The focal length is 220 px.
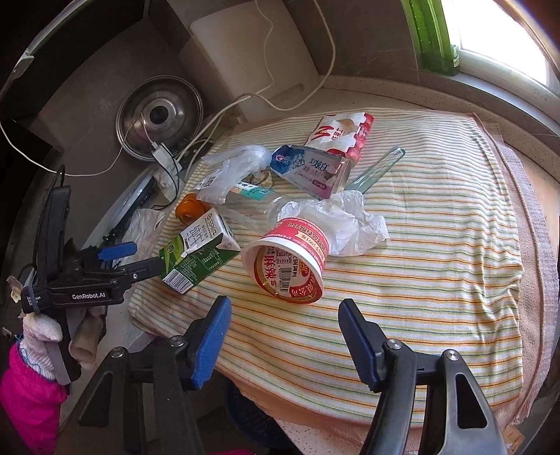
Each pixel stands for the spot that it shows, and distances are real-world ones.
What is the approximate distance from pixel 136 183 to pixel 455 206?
2.750ft

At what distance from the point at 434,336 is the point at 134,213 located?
648mm

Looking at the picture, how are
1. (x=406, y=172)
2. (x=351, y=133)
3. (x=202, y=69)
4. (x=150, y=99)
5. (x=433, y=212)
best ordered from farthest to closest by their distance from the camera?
(x=150, y=99)
(x=202, y=69)
(x=351, y=133)
(x=406, y=172)
(x=433, y=212)

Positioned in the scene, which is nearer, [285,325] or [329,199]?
[285,325]

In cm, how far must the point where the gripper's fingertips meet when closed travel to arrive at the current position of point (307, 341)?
6.5

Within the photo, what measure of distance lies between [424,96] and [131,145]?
819 mm

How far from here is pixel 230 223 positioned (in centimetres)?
31.0

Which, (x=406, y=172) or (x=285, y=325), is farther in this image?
(x=406, y=172)

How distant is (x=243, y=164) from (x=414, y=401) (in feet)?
1.02

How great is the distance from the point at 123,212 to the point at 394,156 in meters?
0.59

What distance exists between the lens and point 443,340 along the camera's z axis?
0.394 ft

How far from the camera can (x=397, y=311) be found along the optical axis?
15.1cm

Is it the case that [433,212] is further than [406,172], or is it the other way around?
[406,172]

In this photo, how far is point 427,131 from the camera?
9.66 inches

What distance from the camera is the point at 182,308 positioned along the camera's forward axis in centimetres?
26.5

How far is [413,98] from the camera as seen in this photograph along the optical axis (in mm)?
336

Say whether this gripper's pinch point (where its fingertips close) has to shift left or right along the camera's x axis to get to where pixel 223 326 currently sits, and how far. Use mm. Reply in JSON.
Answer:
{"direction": "left", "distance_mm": 31}

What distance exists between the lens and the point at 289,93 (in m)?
0.51

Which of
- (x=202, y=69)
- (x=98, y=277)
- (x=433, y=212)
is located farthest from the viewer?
(x=202, y=69)

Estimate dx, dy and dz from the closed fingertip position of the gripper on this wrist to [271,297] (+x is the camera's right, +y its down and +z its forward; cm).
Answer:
(-1.2, 1.7, 8.0)

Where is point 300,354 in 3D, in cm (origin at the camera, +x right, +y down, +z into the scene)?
(1.5, 9.5, 16.6)

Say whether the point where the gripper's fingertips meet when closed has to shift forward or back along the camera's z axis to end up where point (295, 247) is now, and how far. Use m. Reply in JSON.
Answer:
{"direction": "forward", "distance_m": 0.022}

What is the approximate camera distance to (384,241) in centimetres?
19.2

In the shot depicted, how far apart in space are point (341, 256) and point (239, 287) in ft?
0.39

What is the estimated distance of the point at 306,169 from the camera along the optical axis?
26.1 centimetres

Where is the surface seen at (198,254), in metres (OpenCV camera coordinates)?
(-0.102, 0.015, 0.250)

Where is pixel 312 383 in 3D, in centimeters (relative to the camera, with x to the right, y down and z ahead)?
(2.5, 11.6, 14.9)
